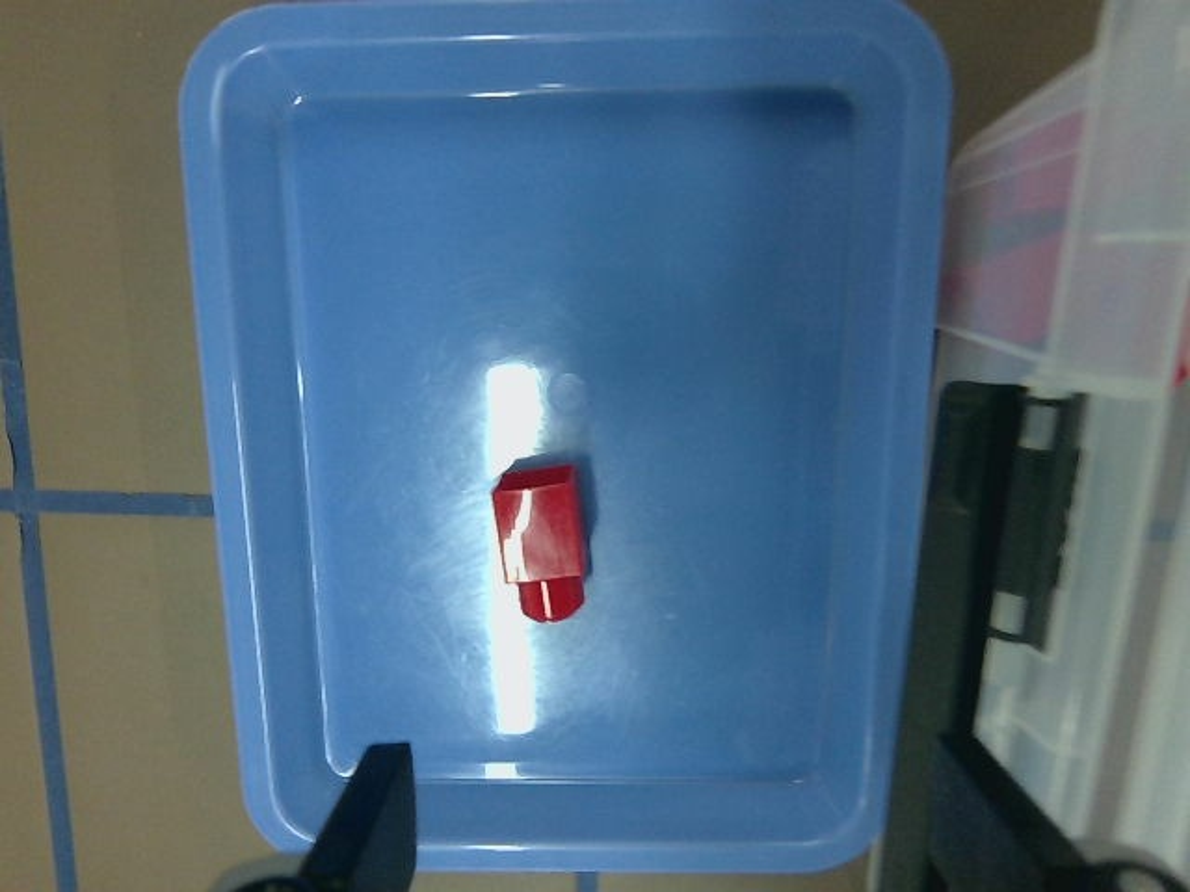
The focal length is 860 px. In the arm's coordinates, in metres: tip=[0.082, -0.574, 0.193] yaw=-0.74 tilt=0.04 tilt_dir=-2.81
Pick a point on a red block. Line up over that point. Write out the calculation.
Red block: at (542, 539)
Going straight down, the gripper lands at: (643, 521)
Gap right in the picture ≈ -0.038 m
Gap up in the picture ≈ 0.000 m
Picture right, in the arm's axes = (cos(yaw), sin(yaw)) = (cos(-0.74), sin(-0.74)) = (0.738, -0.674)
Picture up, in the arm's axes = (-sin(yaw), cos(yaw)) = (0.674, 0.738)
Move = gap right × picture right + gap up × picture up = -0.038 × (0.738, -0.674) + 0.000 × (0.674, 0.738) = (-0.028, 0.026) m
Target = tip + move = (0.082, -0.574) + (-0.028, 0.026) = (0.054, -0.548) m
Length of the move = √((-0.028)² + 0.026²) = 0.038 m
Lined up already (within 0.02 m)? 0.038 ≥ 0.02, so no
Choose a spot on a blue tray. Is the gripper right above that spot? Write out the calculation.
Blue tray: at (337, 279)
Going straight down, the gripper lands at: (643, 521)
Gap right in the picture ≈ -0.117 m
Gap up in the picture ≈ 0.098 m
Picture right, in the arm's axes = (cos(yaw), sin(yaw)) = (cos(-0.74), sin(-0.74)) = (0.738, -0.674)
Picture up, in the arm's axes = (-sin(yaw), cos(yaw)) = (0.674, 0.738)
Move = gap right × picture right + gap up × picture up = -0.117 × (0.738, -0.674) + 0.098 × (0.674, 0.738) = (-0.020, 0.151) m
Target = tip + move = (0.082, -0.574) + (-0.020, 0.151) = (0.062, -0.423) m
Length of the move = √((-0.020)² + 0.151²) = 0.152 m
Lined up (within 0.02 m)? 0.152 ≥ 0.02, so no
